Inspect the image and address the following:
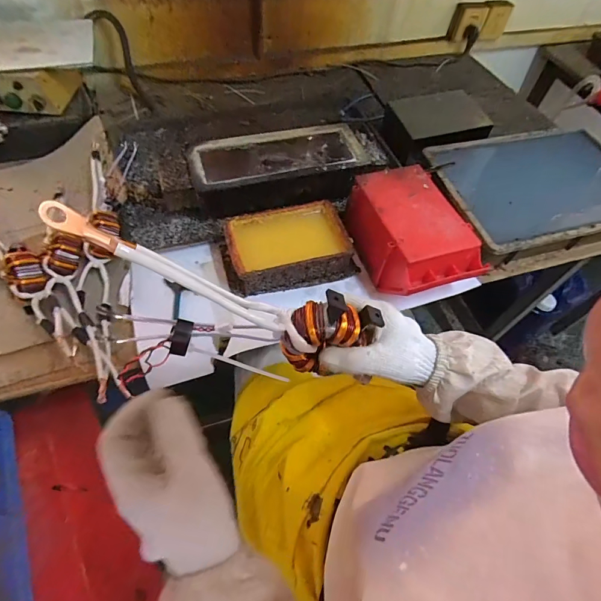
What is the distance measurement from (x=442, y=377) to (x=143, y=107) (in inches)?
39.08

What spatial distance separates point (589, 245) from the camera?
77.7 cm

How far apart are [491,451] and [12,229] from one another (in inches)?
34.57

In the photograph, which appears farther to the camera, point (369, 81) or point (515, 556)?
point (369, 81)

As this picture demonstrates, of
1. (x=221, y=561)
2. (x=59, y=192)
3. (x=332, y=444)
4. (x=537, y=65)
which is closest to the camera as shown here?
(x=221, y=561)

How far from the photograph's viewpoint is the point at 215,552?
0.247 meters

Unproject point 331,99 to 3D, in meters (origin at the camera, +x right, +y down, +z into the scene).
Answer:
(0.079, -0.513, 0.945)

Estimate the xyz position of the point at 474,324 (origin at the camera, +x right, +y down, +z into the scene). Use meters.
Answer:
(0.666, 0.093, 1.414)

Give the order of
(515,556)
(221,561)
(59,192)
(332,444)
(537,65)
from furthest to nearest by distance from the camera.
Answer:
(537,65) → (59,192) → (332,444) → (221,561) → (515,556)

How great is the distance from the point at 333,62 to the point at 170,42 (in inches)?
18.57

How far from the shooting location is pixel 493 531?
19.8cm

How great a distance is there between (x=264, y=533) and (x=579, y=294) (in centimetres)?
131.9

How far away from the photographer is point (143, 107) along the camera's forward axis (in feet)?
3.176

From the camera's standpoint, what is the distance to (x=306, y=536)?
0.388 metres

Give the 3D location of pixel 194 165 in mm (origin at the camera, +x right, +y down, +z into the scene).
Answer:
(-201, -254, 699)

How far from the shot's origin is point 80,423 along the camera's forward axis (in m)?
0.583

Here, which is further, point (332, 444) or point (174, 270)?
point (332, 444)

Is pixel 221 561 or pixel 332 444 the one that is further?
pixel 332 444

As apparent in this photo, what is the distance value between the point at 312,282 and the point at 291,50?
2.669ft

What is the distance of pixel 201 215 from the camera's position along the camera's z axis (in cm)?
73.3

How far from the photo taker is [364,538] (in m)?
0.265

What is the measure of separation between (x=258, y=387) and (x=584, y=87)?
1.402 meters

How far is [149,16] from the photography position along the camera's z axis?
900mm
